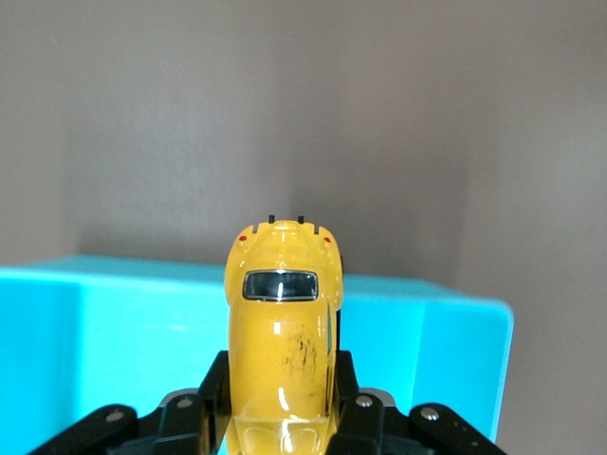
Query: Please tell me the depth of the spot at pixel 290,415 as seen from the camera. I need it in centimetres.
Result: About 12.5 cm
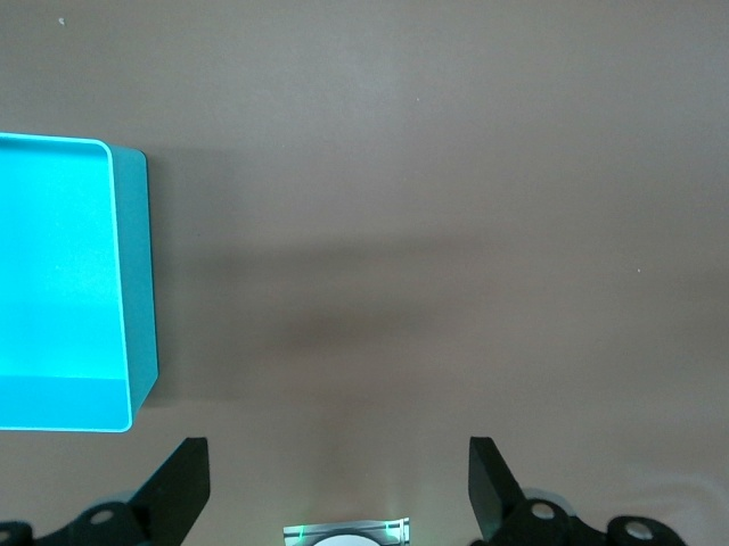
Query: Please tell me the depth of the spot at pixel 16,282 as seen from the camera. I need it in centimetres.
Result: About 53.5 cm
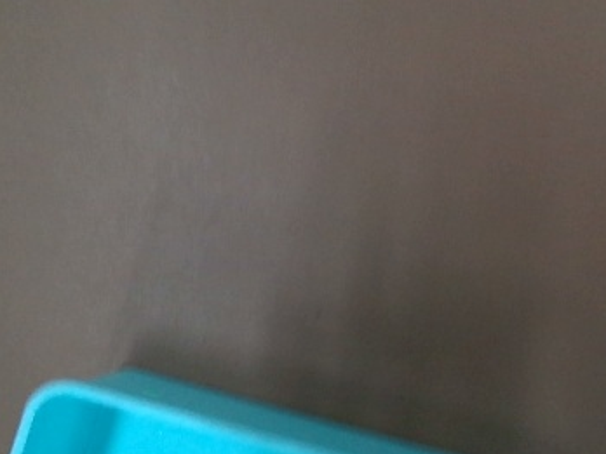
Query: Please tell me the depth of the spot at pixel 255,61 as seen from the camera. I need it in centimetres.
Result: About 37.9 cm
